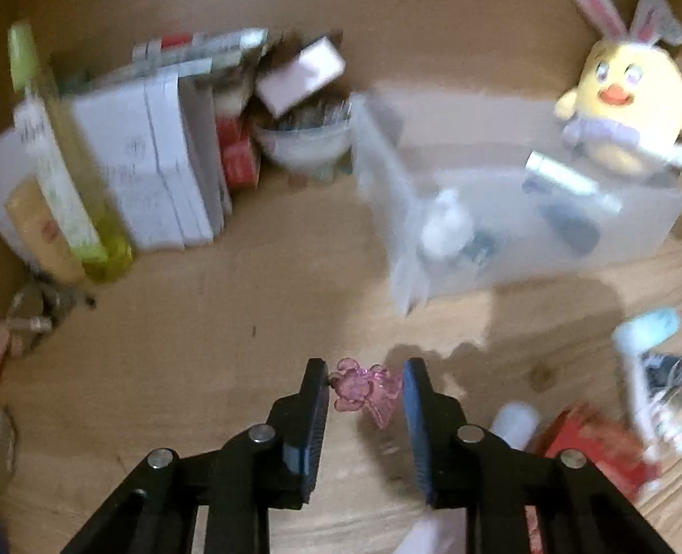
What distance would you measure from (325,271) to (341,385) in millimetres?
115

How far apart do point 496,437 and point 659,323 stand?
191 millimetres

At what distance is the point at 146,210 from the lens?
0.230 m

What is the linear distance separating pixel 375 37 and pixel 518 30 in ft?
0.583

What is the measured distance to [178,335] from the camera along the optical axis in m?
0.198

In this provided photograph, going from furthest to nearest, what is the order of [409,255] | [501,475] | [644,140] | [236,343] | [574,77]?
[574,77], [644,140], [236,343], [409,255], [501,475]

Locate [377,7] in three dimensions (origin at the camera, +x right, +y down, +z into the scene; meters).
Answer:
(0.031, -0.277, 0.269)

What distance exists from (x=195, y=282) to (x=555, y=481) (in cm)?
23.4

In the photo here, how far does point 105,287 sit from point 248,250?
130 millimetres

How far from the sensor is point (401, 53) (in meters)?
0.309

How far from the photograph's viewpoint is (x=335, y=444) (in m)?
0.148

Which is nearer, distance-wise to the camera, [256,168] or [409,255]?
[409,255]

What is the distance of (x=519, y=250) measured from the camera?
178 millimetres

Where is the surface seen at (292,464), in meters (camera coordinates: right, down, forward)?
(-0.012, 0.044, 0.071)

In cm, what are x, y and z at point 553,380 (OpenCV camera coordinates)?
(11.6, 5.7, 15.6)

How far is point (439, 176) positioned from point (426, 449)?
0.272 meters

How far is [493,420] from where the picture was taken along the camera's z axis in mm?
147

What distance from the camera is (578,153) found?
29.6 cm

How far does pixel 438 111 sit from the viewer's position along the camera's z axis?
262mm

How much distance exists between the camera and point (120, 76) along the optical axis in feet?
0.613

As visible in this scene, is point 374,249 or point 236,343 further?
point 374,249

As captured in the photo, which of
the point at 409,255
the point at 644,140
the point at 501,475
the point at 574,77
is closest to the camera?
the point at 501,475
